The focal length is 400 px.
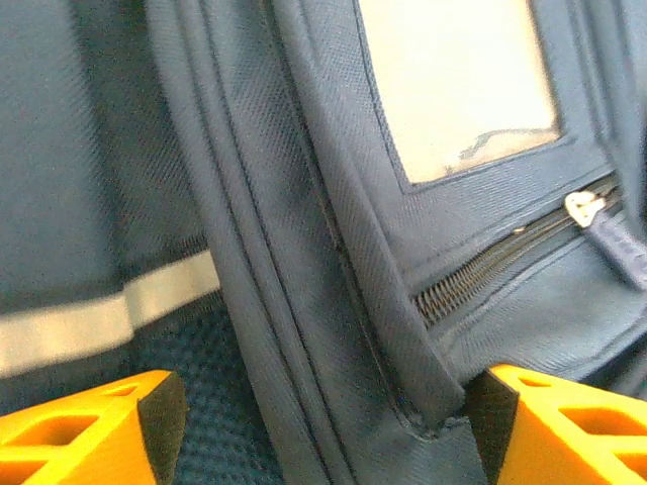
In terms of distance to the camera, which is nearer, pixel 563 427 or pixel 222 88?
pixel 563 427

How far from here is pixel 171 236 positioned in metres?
0.099

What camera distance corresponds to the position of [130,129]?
9.7 cm

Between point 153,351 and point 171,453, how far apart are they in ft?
0.077

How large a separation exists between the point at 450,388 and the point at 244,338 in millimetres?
46

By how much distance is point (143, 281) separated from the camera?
0.318 feet

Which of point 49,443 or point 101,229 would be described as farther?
point 101,229

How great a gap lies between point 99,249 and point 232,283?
0.114ft

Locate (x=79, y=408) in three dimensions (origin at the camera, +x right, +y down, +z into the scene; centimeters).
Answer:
(-4.4, 3.1, 7.2)

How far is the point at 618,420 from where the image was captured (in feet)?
0.221

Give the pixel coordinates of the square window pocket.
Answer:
(455,81)

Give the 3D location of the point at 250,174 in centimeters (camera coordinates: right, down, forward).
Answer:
(-1.5, -1.4, 8.4)

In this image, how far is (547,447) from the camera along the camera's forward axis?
0.063 metres

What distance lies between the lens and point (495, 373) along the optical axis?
0.082m

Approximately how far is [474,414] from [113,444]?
0.249 feet

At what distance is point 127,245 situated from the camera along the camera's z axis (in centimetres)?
9.6

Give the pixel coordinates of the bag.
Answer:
(303,303)

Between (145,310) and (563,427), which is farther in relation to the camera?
(145,310)

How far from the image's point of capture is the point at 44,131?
0.285ft
